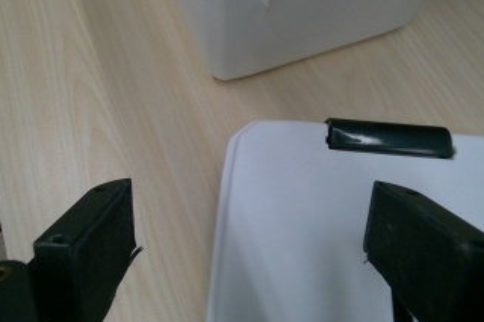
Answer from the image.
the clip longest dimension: 6.7 centimetres
